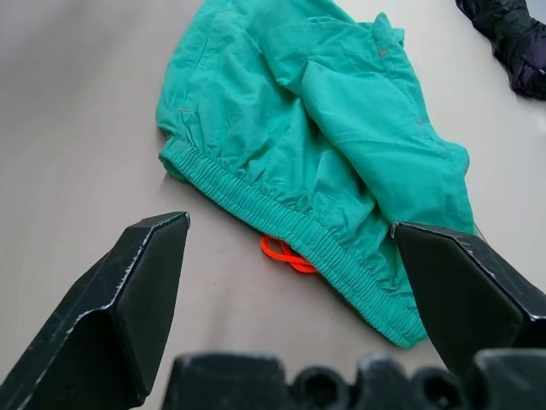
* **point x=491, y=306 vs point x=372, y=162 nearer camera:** point x=491, y=306
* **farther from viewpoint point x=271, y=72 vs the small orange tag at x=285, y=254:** point x=271, y=72
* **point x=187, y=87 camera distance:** 10.9 in
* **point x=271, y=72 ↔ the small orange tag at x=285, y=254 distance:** 7.0 in
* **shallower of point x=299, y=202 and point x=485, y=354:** point x=485, y=354
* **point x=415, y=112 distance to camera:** 10.9 in
